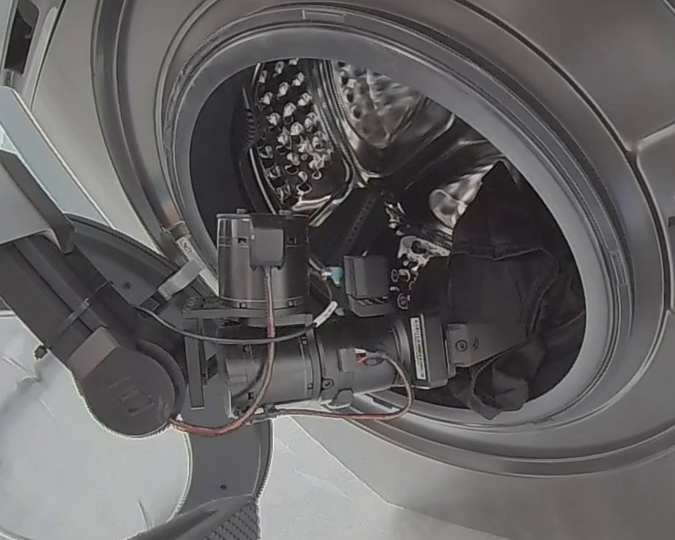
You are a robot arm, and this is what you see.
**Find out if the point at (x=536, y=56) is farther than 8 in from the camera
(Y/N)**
N.

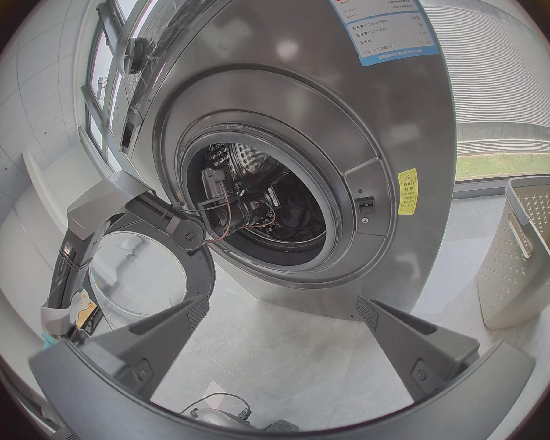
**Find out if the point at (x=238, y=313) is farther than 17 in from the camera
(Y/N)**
Y.

